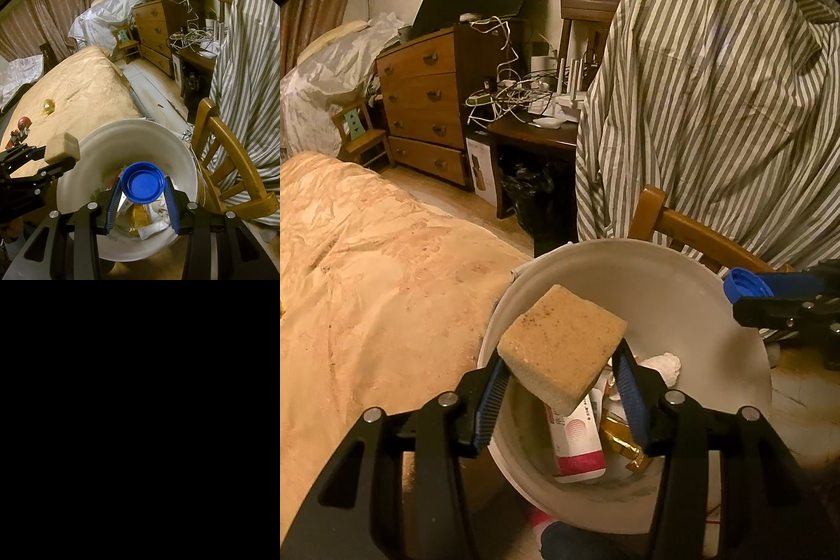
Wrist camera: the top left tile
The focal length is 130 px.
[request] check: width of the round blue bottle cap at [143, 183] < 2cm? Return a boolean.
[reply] False
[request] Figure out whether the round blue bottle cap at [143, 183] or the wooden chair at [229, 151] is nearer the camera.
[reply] The round blue bottle cap.
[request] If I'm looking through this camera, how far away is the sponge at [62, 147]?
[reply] 14.5cm.
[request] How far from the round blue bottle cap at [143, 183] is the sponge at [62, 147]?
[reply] 11.2cm.
